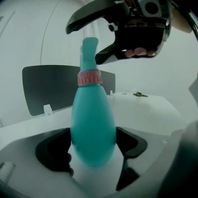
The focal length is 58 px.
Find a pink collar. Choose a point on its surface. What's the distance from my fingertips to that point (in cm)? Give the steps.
Where the fingertips would meet: pixel (95, 125), depth ≈ 11.0 cm
Pink collar: pixel (89, 77), depth ≈ 7.0 cm
Ahead = object depth - fingertip depth = 7.0 - 11.0 = -4.0 cm
Right of the fingertips ≈ -1.1 cm
Down from the fingertips ≈ -8.0 cm
Distance = √(ahead² + right² + down²) = √((-4.0)² + (-1.1)² + (-8.0)²) = 9.0 cm
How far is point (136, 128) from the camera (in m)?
0.145
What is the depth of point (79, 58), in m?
0.593
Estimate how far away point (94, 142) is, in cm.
6.3
